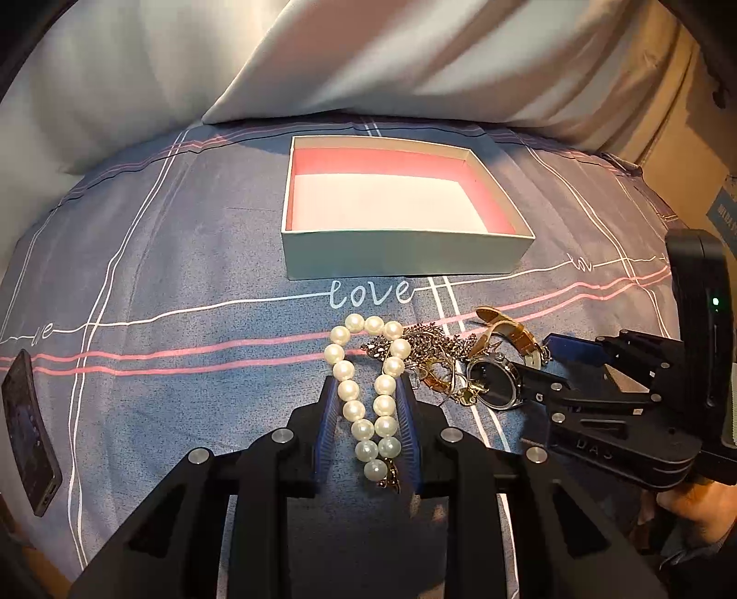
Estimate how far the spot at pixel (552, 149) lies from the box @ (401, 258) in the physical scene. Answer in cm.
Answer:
~52.9 cm.
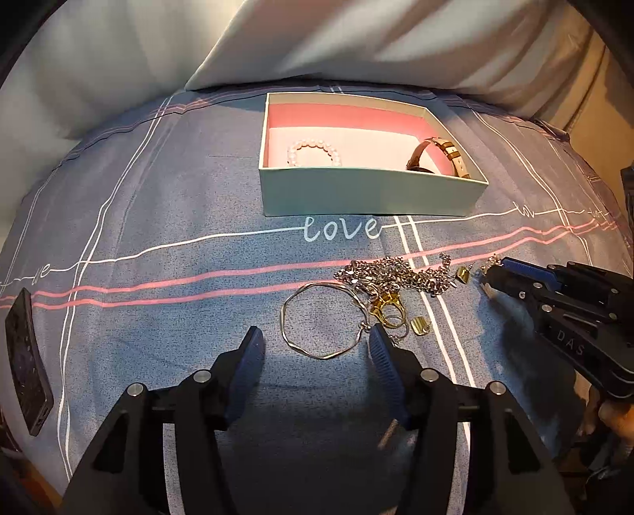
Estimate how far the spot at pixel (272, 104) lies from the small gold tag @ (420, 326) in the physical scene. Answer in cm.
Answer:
~26.7 cm.
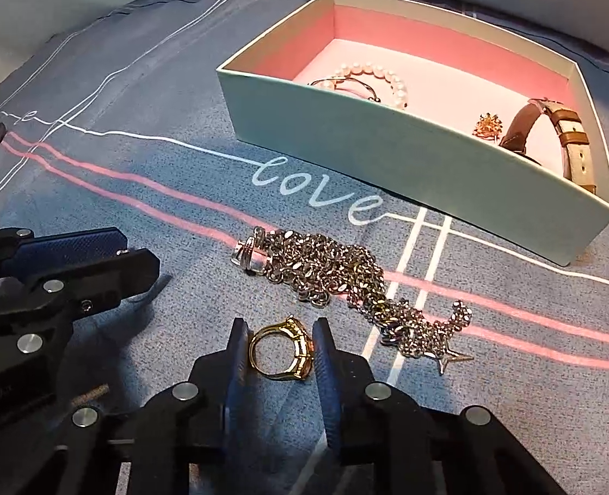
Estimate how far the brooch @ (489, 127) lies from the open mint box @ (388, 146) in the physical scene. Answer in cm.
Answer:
~9.3 cm.
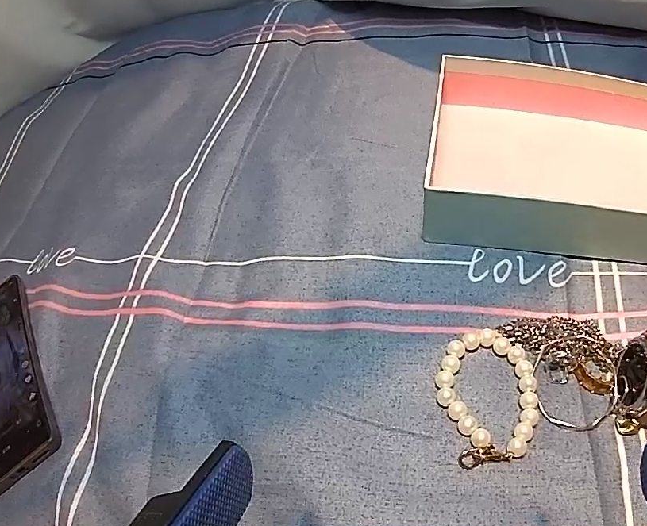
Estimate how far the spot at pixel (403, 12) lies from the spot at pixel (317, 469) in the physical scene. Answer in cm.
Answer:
~46.5 cm.
